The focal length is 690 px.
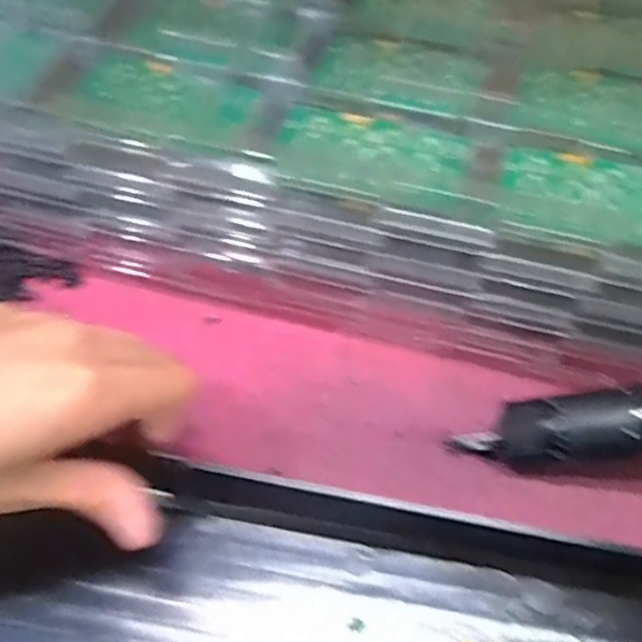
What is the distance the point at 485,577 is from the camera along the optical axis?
0.303 metres

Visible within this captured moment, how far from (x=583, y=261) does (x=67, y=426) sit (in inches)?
8.67

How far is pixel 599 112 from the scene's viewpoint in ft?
1.177

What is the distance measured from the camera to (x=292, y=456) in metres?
0.339

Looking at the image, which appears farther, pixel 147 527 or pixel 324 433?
pixel 324 433

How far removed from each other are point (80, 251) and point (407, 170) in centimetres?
18.7

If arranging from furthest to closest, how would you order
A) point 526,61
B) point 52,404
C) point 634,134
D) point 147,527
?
point 526,61
point 634,134
point 147,527
point 52,404

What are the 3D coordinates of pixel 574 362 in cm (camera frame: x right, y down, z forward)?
(13.1, 2.1, 34.1)

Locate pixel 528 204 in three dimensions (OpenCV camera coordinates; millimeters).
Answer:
(102, -57, 322)

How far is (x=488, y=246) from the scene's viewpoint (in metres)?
0.311

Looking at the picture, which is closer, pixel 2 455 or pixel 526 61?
pixel 2 455

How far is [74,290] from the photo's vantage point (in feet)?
1.303

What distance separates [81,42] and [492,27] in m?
0.239

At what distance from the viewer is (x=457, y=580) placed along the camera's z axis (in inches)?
11.87

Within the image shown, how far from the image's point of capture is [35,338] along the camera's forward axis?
253 millimetres

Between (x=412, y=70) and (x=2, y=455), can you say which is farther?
(x=412, y=70)

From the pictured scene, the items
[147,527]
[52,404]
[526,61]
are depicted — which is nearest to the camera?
[52,404]

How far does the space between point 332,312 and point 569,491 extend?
5.84 inches

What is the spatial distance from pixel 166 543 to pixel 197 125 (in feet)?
0.658

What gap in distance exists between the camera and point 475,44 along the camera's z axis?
0.396 metres

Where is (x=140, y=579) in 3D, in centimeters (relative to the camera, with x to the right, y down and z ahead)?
(-7.3, 10.7, 30.6)

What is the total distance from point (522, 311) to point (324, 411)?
4.33 inches

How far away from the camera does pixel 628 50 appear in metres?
0.394
